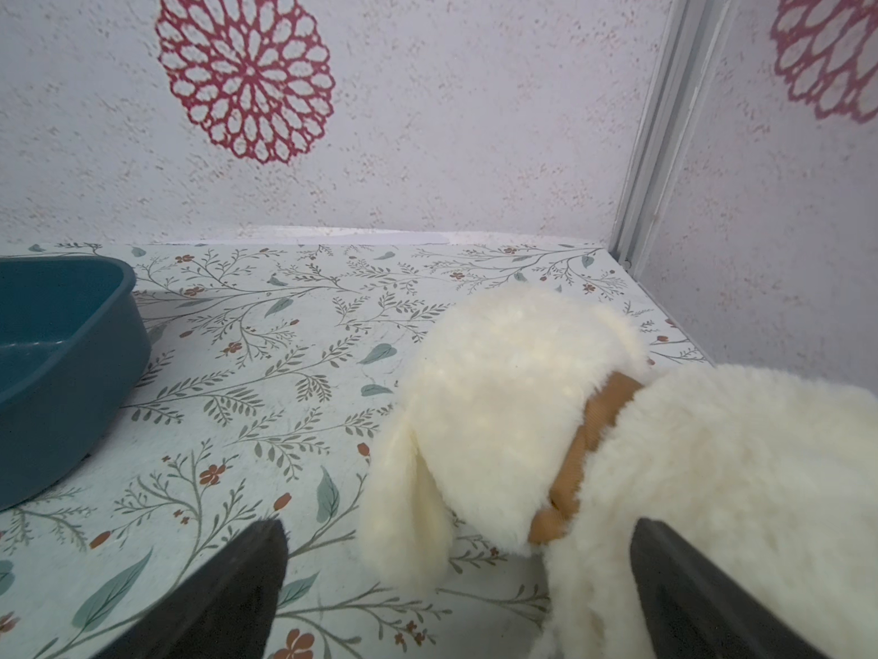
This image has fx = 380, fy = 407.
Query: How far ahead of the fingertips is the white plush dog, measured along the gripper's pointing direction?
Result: 8 mm.
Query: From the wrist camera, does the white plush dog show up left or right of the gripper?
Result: Right.
